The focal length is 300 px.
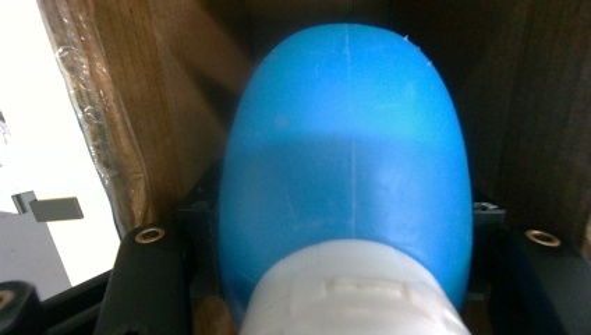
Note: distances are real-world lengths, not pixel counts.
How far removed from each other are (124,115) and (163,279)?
0.111 feet

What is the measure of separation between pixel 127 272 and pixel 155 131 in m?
0.029

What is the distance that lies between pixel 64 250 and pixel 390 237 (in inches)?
13.24

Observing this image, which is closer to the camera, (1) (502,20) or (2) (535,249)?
(2) (535,249)

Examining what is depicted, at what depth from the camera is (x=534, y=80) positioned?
7.4cm

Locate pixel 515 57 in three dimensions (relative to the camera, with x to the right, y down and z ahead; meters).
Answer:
(0.059, -0.029, 0.080)

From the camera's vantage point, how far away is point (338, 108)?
2.62 inches

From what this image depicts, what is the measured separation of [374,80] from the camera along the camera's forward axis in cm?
6.9

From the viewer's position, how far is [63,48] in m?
0.050

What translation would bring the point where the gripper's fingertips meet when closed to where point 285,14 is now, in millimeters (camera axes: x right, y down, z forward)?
(-16, -102, 76)

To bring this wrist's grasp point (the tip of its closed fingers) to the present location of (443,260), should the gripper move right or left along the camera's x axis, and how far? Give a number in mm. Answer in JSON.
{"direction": "right", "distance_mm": 23}

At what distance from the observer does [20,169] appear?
0.286 m

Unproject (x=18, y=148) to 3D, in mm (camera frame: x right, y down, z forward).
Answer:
(-235, -16, 255)

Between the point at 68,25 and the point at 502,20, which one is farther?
the point at 502,20

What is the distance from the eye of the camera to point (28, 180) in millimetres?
267

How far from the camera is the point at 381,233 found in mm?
64

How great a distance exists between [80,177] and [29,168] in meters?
0.045

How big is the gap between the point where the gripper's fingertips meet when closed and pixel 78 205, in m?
0.261

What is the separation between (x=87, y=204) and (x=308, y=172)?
28.1cm

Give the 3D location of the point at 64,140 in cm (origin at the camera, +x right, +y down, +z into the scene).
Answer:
(-19.2, -2.2, 25.0)

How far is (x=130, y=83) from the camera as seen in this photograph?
0.063 meters

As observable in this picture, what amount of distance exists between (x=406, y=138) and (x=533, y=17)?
45 millimetres

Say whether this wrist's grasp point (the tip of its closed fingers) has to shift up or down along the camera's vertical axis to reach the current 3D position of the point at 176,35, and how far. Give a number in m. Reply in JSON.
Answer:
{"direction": "up", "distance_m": 0.040}

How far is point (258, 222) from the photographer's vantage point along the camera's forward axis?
6.8 cm
